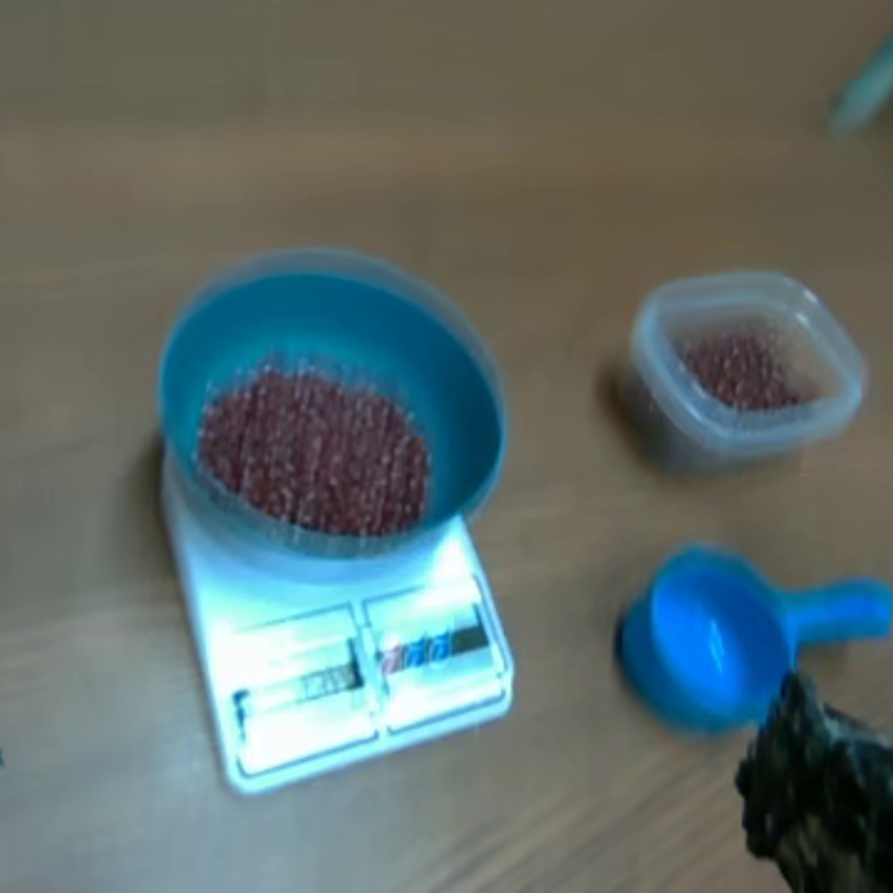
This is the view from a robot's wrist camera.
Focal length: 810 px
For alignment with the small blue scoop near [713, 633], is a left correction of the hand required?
no
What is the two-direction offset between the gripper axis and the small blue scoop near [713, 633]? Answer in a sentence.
The sideways and vertical offset from the gripper's axis to the small blue scoop near [713, 633] is 19.3 cm to the right and 23.5 cm down.
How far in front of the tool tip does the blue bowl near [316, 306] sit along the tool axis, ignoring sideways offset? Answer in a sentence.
The approach-axis offset between the TCP and the blue bowl near [316, 306] is 35.8 cm.
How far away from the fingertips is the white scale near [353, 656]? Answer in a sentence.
From the fingertips, the distance to the white scale near [353, 656] comes to 31.4 cm.
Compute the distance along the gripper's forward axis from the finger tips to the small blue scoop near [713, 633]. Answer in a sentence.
In the gripper's forward direction, the gap from the tips to the small blue scoop near [713, 633] measures 30.8 cm.
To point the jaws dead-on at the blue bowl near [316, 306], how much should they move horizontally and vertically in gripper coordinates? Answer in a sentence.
To line the gripper up with the blue bowl near [316, 306] in its own frame, it should move 3.9 cm to the left and 5.1 cm down.
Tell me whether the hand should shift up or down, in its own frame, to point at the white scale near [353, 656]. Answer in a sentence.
To aim directly at the white scale near [353, 656], the end effector must shift, in its own frame, down.
